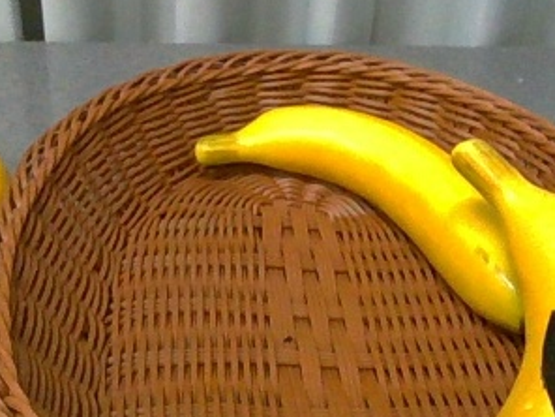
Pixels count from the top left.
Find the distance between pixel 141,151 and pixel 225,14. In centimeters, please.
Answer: I'd say 28.5 centimeters.
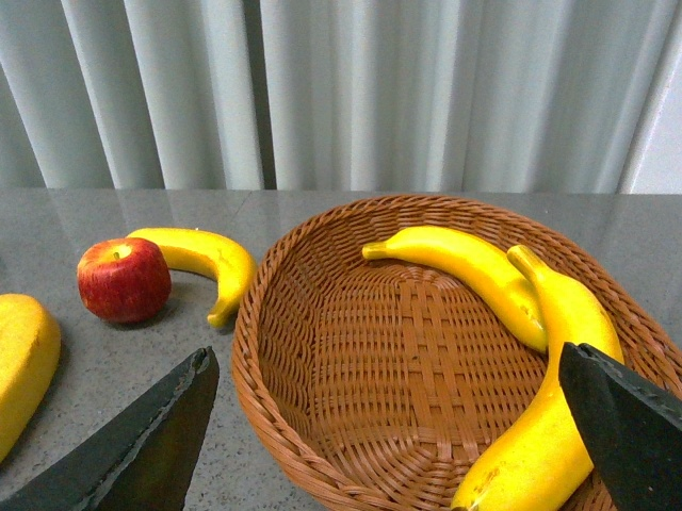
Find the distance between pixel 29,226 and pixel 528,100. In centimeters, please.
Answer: I'd say 68.5 centimeters.
